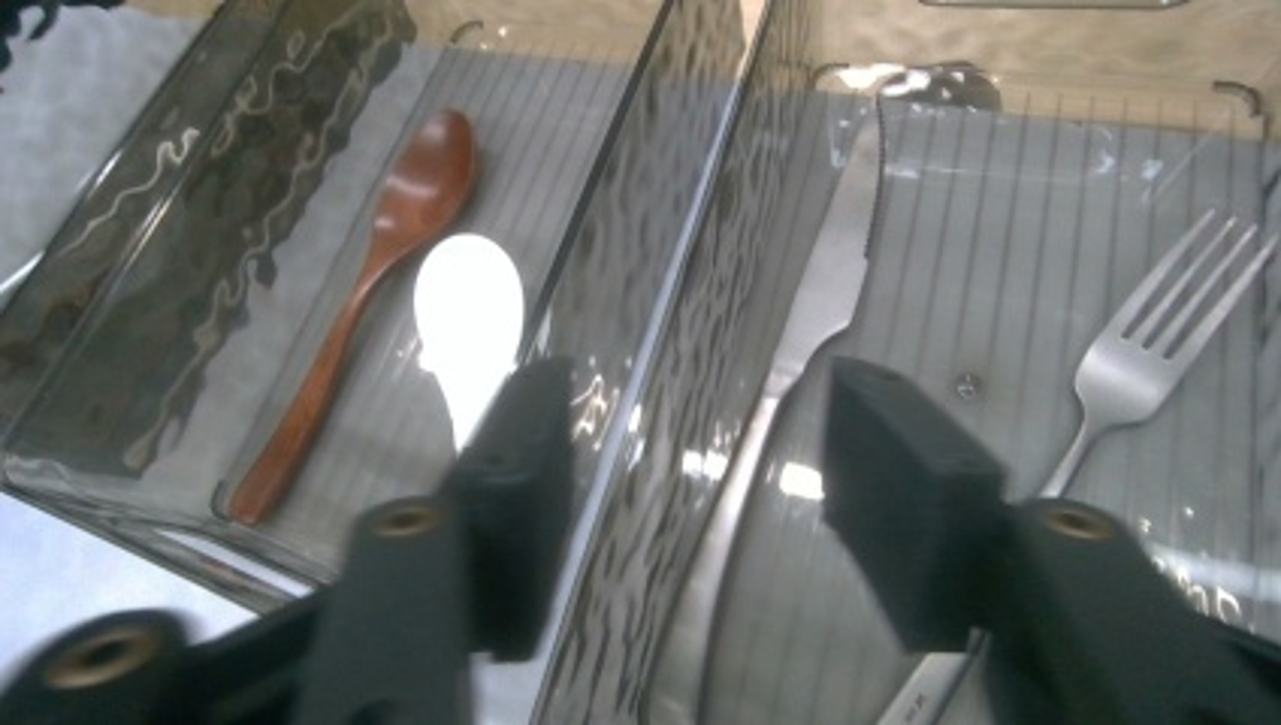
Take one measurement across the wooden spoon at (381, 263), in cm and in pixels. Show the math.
Actual span ≈ 18.0 cm
Edge pixels: (231, 514), (468, 120)
Span in the image = √((468 - 231)² + (514 - 120)²) = 460 px
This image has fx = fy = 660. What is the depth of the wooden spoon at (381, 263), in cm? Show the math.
Depth = focal length · actual span / span in the image = 660 · 18.0 / 460 = 25.8 cm
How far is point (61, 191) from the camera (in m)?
0.35
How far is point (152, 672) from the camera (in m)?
0.05
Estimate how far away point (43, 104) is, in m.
0.33
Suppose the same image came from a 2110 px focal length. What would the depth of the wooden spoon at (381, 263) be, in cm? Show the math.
Depth = focal length · actual span / span in the image = 2110 · 18.0 / 460 = 82.6 cm
